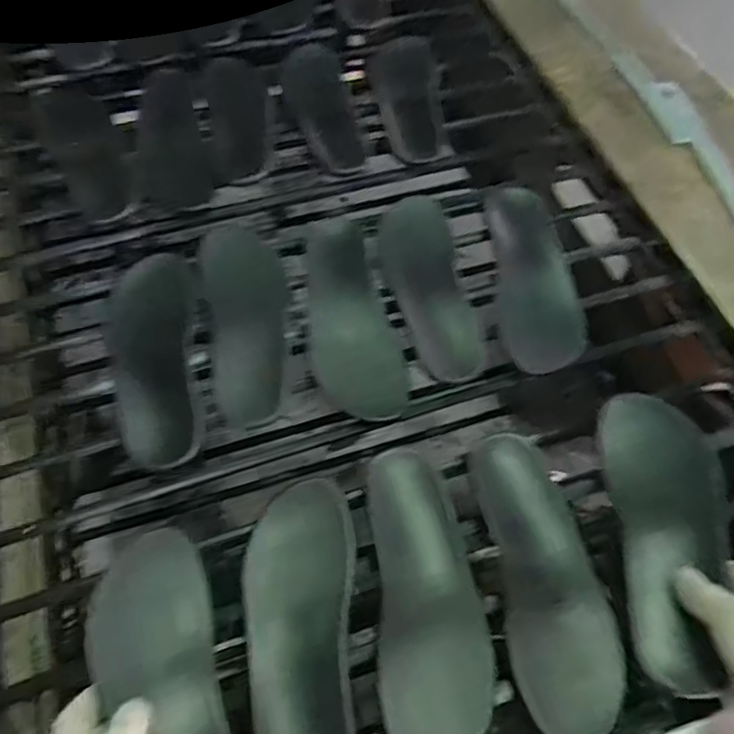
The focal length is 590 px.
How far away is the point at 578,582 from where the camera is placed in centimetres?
51.3

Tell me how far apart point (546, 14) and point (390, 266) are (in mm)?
527

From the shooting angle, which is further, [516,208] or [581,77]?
[581,77]

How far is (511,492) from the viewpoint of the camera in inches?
21.15

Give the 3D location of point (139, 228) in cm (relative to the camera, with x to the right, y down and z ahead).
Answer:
(-27.7, -16.9, 72.2)

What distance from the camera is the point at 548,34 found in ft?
2.830

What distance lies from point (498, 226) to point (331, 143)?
255 millimetres

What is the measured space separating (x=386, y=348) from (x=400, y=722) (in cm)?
33.9

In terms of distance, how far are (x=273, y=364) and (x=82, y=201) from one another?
0.353 meters

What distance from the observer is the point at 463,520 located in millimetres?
538

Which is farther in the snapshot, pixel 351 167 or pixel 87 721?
pixel 351 167

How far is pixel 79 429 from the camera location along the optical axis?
86.8 centimetres

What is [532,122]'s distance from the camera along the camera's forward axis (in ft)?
2.897

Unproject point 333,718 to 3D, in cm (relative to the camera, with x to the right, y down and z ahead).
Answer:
(-2.6, 26.7, 45.0)

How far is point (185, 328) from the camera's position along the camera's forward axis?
0.607m

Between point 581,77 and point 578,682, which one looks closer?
point 578,682

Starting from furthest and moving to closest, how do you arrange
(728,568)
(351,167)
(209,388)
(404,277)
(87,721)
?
(351,167), (404,277), (209,388), (728,568), (87,721)

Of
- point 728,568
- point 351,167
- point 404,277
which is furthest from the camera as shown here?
point 351,167

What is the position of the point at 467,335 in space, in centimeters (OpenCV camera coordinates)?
(10.4, -3.3, 61.6)

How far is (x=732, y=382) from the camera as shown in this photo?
667 mm

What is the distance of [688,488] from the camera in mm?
513

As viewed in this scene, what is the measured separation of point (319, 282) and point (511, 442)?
26.6 cm

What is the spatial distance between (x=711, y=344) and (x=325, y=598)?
51.7 cm
